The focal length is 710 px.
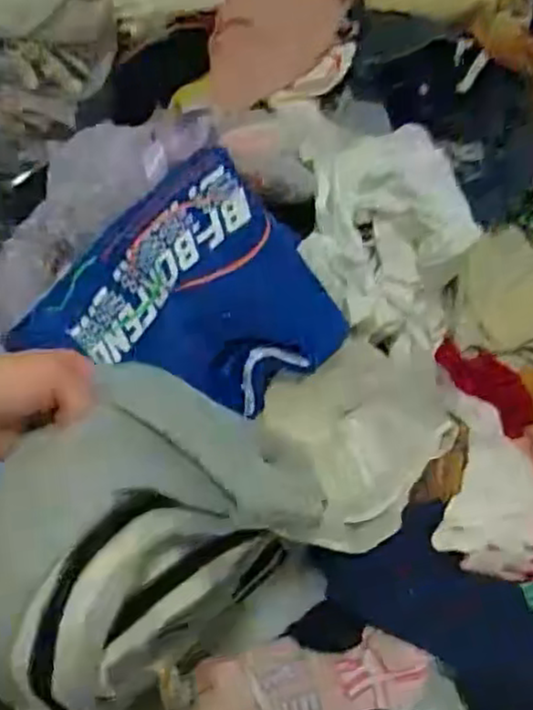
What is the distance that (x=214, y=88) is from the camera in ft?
3.294

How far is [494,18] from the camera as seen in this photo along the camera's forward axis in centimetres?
93.1

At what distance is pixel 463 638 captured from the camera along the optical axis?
2.264 feet

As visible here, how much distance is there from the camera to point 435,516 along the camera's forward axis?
2.362ft

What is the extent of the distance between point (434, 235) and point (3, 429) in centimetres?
53.6

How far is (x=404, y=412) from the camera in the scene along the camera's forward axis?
79.8 cm

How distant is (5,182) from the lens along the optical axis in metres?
0.864

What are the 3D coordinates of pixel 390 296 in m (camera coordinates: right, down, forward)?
(0.144, -0.063, 0.826)

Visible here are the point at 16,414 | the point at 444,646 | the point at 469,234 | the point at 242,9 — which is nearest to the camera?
the point at 16,414

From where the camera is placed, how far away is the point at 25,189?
2.863 feet

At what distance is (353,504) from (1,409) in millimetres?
368

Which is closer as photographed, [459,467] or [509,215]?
[459,467]

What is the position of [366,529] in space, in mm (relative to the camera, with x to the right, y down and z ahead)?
(97, 171, 670)

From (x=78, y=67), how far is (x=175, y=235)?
294mm

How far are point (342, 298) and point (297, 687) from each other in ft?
1.322

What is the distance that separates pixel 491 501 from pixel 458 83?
54.7 cm

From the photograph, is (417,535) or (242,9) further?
(242,9)

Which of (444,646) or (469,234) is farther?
(469,234)

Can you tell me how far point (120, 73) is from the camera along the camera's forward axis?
103.5cm

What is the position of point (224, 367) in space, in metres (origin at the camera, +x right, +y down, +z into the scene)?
(-0.041, 0.016, 0.722)

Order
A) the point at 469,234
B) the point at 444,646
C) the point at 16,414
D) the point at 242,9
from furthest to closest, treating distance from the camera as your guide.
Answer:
the point at 242,9 > the point at 469,234 > the point at 444,646 > the point at 16,414

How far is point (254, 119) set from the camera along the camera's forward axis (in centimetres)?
85.7

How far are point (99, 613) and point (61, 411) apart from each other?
0.427 ft
